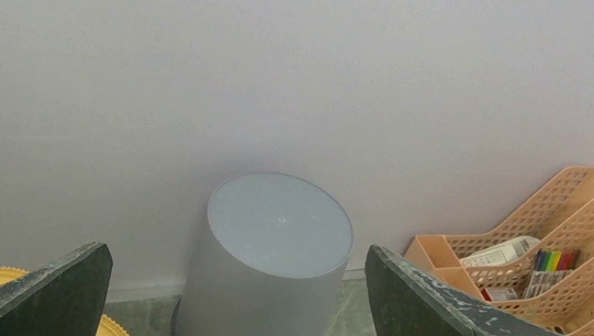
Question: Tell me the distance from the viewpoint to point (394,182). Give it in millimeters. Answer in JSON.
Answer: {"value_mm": 822}

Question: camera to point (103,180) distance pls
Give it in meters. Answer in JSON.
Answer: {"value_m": 0.632}

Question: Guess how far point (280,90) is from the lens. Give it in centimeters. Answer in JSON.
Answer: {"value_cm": 63.5}

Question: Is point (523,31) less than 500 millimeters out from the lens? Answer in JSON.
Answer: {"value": false}

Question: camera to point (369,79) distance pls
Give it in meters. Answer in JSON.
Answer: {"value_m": 0.668}

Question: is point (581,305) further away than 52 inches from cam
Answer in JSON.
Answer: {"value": false}

